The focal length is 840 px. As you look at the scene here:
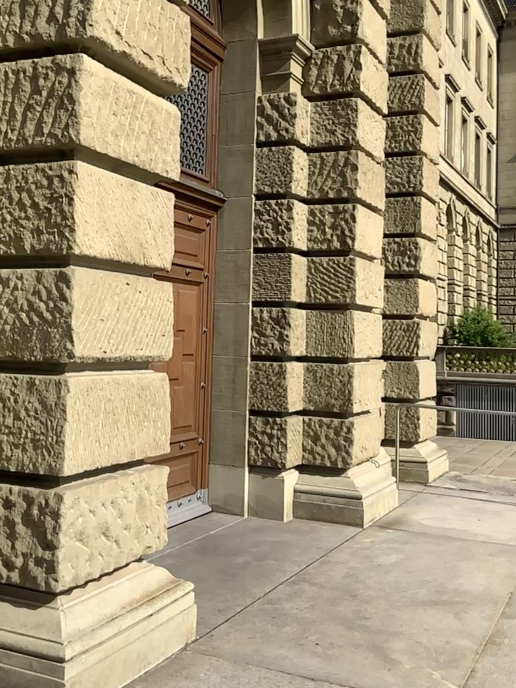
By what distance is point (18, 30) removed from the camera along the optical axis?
395 cm

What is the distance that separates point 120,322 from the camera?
4151 mm

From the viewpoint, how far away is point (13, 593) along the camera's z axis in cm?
396

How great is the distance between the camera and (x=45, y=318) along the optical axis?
3904mm

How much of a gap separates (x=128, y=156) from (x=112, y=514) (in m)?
1.82

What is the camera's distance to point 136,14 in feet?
13.6

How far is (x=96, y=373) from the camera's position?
404 centimetres

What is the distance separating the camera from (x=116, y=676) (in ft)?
13.1

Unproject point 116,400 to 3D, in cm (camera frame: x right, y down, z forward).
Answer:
(-70, 28, 417)

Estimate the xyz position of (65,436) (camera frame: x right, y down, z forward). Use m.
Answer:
(-0.88, 0.42, 3.82)

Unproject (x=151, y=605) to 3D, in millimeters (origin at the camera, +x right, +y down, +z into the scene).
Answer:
(-532, 1300, 4270)

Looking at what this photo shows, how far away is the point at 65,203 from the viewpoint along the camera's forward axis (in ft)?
12.7

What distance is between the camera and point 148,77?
425 centimetres
